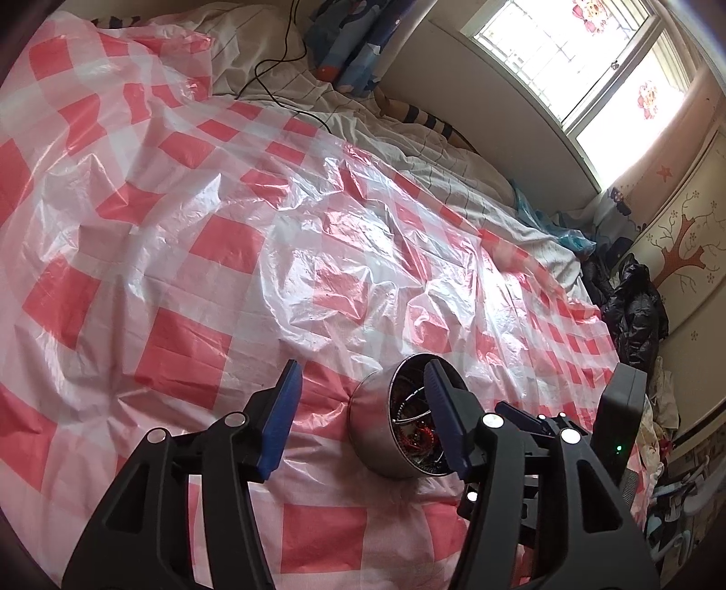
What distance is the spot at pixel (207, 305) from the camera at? 18 centimeters.
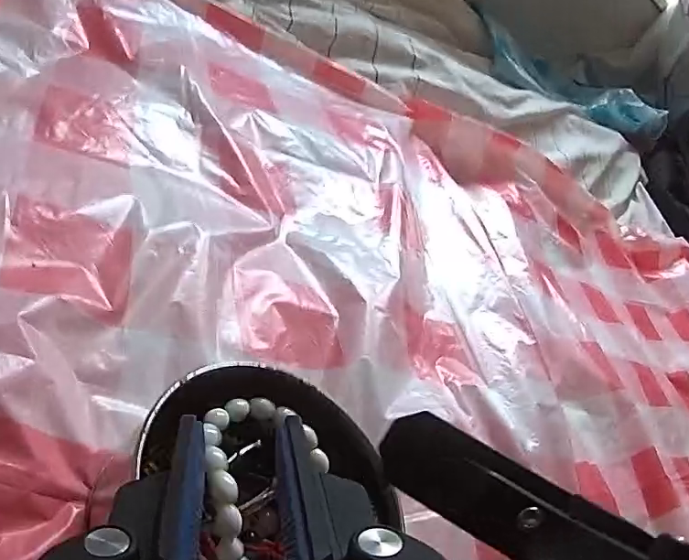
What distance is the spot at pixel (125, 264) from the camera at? 23 centimeters.
